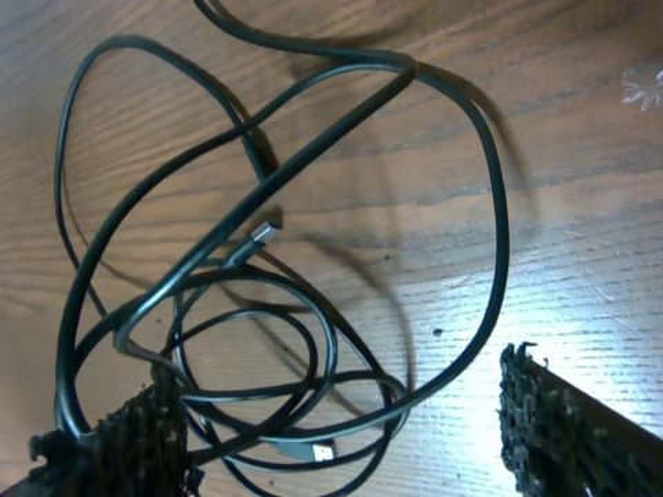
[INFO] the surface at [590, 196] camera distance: 17 centimetres
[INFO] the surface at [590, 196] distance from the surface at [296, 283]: 15 centimetres
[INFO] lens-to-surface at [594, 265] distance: 18 centimetres
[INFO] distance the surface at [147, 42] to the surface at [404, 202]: 18 centimetres
